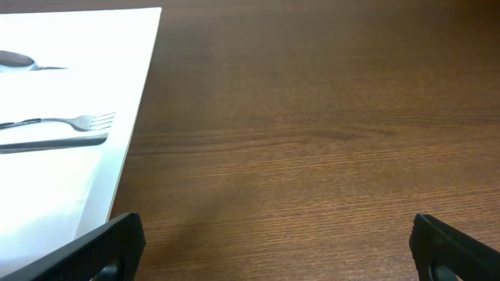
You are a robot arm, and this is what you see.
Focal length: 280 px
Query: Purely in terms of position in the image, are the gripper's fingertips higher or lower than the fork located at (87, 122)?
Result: lower
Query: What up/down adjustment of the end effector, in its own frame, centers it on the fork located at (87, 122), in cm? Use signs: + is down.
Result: 4.7
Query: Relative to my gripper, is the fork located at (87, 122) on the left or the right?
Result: left
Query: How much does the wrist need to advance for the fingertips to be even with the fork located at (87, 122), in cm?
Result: 19.0
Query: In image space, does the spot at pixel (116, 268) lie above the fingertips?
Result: no
